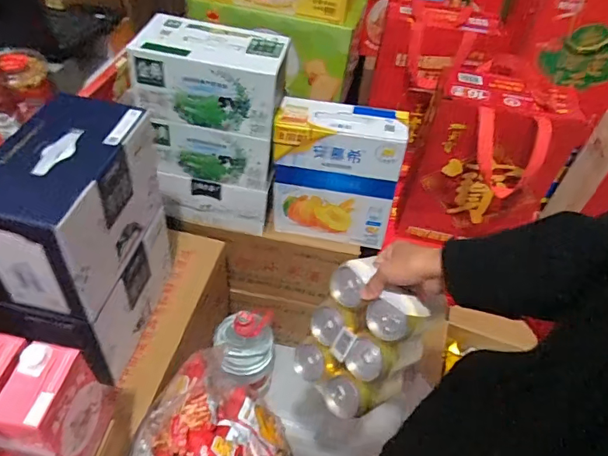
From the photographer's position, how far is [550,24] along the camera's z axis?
1.127m

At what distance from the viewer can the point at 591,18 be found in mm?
1098

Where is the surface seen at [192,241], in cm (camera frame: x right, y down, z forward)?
(-26.5, 3.0, 109.9)

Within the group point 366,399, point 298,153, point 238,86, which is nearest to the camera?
point 366,399

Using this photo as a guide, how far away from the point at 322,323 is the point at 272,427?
0.291m

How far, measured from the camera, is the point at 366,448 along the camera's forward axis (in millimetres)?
1331

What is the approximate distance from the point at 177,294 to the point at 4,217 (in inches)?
20.06

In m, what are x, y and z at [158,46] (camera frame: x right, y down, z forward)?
(-0.276, -0.345, 0.861)

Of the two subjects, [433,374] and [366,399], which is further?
[433,374]

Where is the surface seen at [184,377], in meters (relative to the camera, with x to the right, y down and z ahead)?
(-0.211, 0.261, 0.826)

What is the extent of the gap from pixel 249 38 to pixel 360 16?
2.199ft

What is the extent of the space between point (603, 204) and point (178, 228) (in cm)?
103.6

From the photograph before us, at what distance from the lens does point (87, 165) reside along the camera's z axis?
652mm

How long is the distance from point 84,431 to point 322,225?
67.3cm

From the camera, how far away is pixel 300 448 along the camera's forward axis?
131.2 cm

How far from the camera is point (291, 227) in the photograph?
1144 mm

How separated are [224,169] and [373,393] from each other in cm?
59.2

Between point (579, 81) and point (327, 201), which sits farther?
point (579, 81)

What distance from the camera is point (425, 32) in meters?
1.130

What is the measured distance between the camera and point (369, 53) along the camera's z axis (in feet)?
5.228

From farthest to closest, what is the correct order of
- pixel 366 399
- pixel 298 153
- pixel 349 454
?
1. pixel 349 454
2. pixel 298 153
3. pixel 366 399

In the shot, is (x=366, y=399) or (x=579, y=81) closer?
(x=366, y=399)

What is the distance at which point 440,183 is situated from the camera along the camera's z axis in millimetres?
1080
